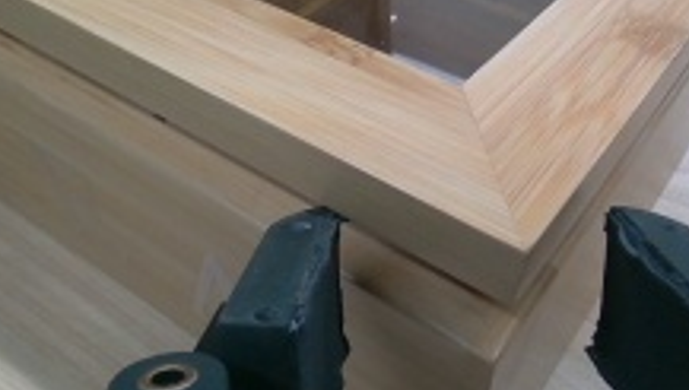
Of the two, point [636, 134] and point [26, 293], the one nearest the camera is point [636, 134].
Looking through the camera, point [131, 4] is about 0.12 m away.
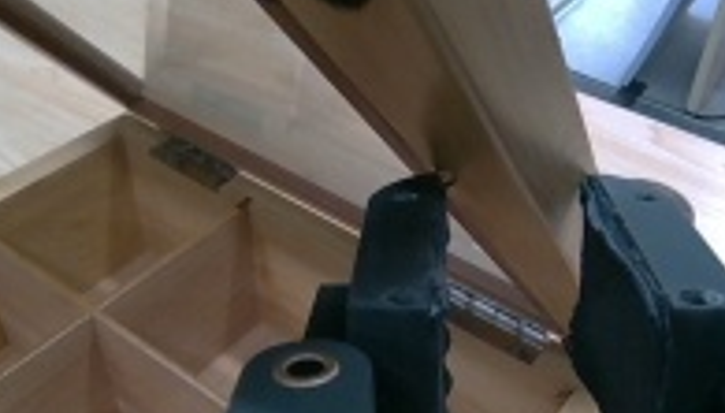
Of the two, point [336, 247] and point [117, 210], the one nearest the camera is point [336, 247].
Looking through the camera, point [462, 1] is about 0.07 m away.
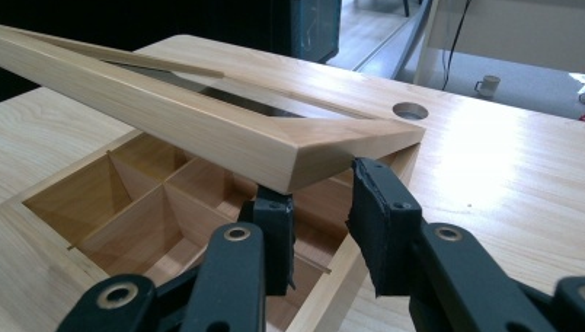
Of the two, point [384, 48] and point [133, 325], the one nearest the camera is point [133, 325].
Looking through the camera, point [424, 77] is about 1.70 m away.
